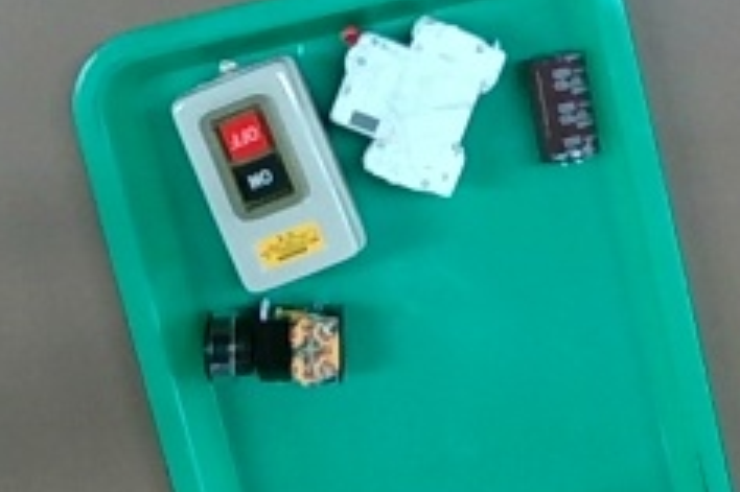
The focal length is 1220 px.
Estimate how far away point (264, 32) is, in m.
0.570
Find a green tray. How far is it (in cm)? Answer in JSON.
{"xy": [506, 468], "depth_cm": 61.6}
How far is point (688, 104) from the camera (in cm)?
60.1
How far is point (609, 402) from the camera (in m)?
0.614
